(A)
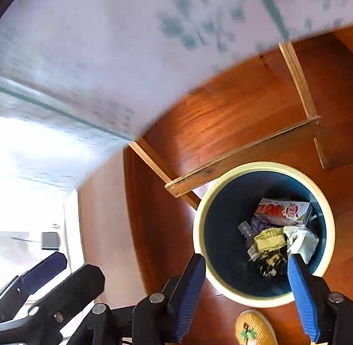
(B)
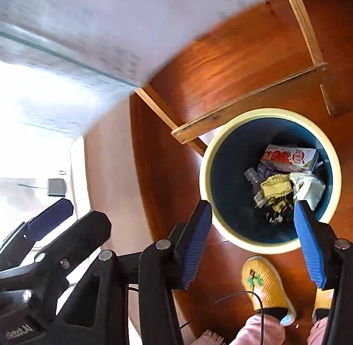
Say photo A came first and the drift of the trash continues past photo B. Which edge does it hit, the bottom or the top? the top
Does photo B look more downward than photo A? yes
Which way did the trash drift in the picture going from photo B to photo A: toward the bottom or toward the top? toward the bottom
